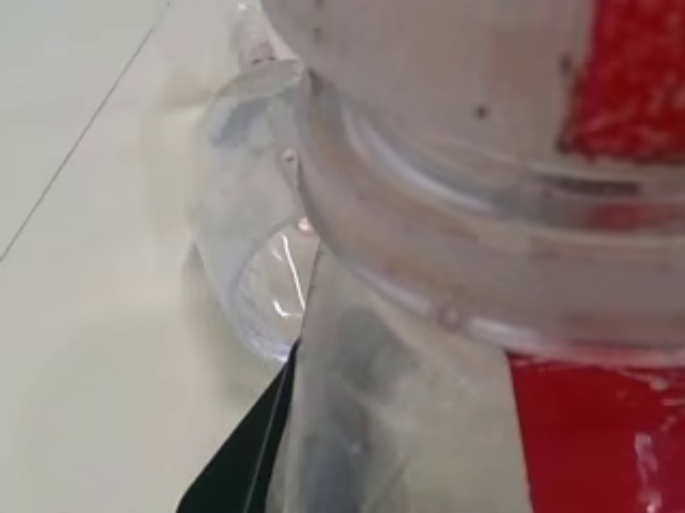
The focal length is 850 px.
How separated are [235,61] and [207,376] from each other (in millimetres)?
192

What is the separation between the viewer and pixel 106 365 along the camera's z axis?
0.876ft

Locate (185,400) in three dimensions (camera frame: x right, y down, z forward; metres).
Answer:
(-0.043, 0.040, 0.250)

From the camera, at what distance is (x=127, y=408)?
25.2 cm

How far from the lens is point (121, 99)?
0.391 metres

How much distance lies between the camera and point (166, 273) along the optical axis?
11.60 inches

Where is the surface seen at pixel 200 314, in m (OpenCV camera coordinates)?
(-0.043, 0.018, 0.276)

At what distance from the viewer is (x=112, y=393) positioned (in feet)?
0.844

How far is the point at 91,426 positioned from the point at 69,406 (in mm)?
12

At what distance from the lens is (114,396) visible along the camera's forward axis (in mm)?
256

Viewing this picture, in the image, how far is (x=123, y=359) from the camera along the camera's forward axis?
0.267m

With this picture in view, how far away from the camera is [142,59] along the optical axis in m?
0.418

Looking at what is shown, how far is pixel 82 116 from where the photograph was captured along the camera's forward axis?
38.5 centimetres

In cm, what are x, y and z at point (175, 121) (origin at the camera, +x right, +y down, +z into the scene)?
(-6.9, -5.7, 37.0)
